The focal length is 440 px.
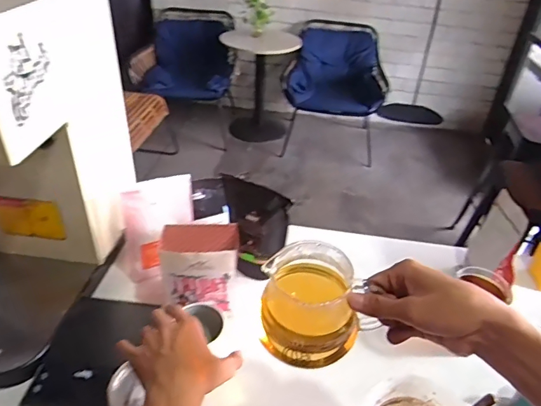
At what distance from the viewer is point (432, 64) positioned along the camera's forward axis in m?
2.66

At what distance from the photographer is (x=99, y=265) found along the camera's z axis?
0.77 metres

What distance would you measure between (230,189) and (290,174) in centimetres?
199.0

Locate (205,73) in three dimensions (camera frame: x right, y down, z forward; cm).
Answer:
(-37.6, -75.9, 253.6)

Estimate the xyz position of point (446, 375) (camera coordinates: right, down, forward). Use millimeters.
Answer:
(264, 258, 649)

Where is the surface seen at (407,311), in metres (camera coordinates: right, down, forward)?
(0.120, 0.094, 0.378)

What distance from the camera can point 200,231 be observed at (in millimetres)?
679

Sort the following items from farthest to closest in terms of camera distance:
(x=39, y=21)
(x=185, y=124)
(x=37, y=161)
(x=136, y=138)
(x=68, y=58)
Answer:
1. (x=185, y=124)
2. (x=136, y=138)
3. (x=37, y=161)
4. (x=68, y=58)
5. (x=39, y=21)

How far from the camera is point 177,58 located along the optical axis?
2352mm

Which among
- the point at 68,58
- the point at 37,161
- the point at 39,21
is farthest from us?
the point at 37,161

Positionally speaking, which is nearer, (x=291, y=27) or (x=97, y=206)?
(x=97, y=206)

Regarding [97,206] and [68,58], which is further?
[97,206]

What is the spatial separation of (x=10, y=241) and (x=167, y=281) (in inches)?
11.36

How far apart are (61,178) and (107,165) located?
7.4 cm

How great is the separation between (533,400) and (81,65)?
0.66 m

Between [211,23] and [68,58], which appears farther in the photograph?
[211,23]

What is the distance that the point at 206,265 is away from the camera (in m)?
0.65

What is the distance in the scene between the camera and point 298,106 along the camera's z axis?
2478 millimetres

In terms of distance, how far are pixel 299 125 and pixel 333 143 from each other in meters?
0.23

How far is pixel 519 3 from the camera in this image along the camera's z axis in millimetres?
2190

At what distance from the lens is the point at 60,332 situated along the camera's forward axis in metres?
0.68

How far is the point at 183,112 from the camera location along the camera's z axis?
2.50 metres

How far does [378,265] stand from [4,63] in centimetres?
70.9
